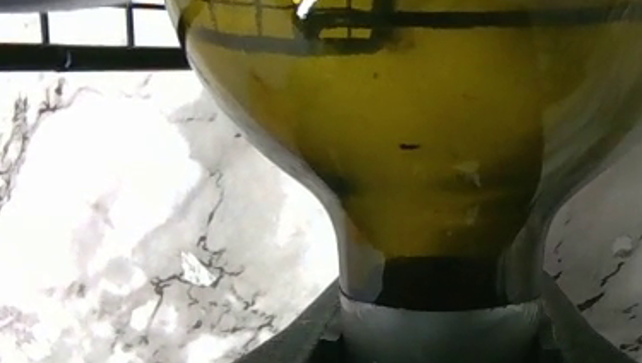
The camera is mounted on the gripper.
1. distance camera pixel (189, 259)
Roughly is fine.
9 inches.
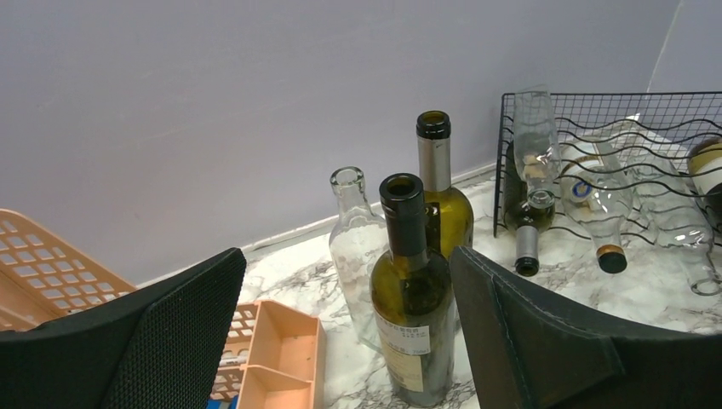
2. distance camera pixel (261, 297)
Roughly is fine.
22 inches.
